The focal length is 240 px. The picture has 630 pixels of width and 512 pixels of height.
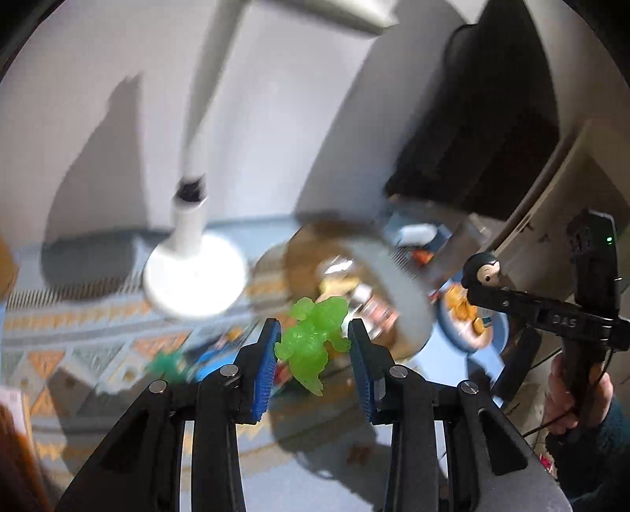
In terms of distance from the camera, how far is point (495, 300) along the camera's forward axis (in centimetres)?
15.8

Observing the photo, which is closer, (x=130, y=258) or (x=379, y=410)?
(x=379, y=410)

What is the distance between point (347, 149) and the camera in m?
0.40

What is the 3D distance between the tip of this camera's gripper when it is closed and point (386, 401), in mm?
68

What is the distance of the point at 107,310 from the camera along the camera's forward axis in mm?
244

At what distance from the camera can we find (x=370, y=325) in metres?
0.37

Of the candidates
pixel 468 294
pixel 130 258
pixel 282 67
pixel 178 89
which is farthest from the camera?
pixel 130 258

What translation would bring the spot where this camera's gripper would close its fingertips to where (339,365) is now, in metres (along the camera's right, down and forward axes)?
(0.040, 0.116, 0.202)

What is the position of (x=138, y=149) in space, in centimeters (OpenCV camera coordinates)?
(-23.6, -15.4, 24.1)

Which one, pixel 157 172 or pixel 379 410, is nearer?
pixel 379 410

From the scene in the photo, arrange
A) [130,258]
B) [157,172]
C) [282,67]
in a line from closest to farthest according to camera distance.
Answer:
[282,67] < [157,172] < [130,258]

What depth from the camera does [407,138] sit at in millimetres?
431

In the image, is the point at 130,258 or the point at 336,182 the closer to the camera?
the point at 130,258

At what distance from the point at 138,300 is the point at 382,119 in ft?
1.64

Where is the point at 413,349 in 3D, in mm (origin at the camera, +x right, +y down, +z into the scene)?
(151, 129, 325)

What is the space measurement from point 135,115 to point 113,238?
21.3 centimetres

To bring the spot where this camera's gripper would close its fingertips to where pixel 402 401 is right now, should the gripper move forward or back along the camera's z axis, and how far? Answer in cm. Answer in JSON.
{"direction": "back", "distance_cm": 6.7}

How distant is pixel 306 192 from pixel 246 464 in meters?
0.45

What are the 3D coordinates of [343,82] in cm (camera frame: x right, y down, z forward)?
(4.7, -27.3, 29.0)

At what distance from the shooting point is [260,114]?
0.29 metres

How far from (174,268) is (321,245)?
0.26 m

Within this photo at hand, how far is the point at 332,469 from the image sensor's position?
8.75 inches

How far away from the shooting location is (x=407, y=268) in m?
0.45

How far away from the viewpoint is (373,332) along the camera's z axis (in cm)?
36.7

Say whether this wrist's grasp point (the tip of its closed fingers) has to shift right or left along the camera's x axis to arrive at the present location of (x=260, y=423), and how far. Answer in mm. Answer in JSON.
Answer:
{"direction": "left", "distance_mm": 62}

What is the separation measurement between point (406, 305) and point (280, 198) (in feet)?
1.03

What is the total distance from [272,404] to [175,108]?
0.40 metres
